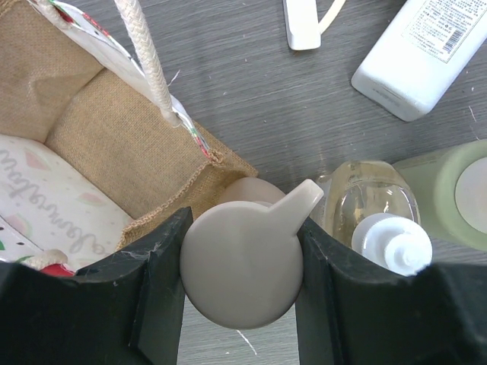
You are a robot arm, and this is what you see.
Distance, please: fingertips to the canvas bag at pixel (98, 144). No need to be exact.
Around 260 millimeters to the canvas bag at pixel (98, 144).
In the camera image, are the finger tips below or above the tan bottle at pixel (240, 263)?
In the camera image, the finger tips are above the tan bottle at pixel (240, 263).
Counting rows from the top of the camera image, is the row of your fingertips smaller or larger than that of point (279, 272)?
The row number is smaller for the fingertips.
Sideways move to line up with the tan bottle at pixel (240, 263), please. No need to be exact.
1 millimeter to the right.
